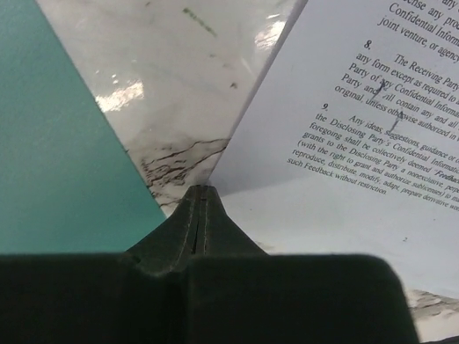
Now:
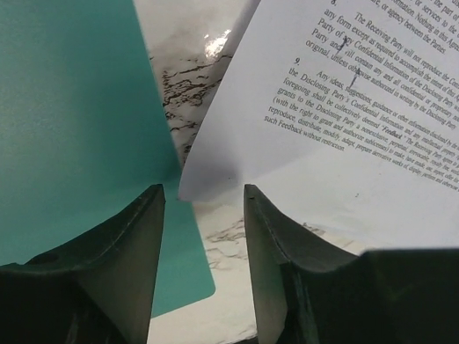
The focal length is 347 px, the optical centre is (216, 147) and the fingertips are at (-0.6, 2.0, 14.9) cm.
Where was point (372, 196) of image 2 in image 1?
[425, 241]
